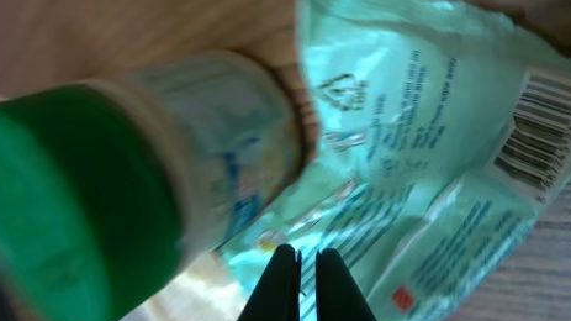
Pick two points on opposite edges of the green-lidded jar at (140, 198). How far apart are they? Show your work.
Actual size ≈ 5.9 cm
Opposite edges: (109, 77), (163, 285)
Size in the image = √((163 − 109)² + (285 − 77)²) = 215 px
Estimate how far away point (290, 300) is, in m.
0.07
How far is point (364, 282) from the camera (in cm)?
11.3
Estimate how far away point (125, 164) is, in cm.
9.4
